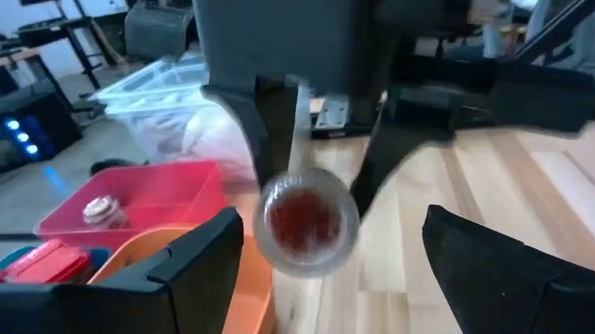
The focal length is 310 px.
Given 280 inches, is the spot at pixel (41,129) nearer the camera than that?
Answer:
Yes
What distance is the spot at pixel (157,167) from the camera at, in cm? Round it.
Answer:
43
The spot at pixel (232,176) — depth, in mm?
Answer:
434
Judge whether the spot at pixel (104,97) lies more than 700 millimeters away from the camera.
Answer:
No
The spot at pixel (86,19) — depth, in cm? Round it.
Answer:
384
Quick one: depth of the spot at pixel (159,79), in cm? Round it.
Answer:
49
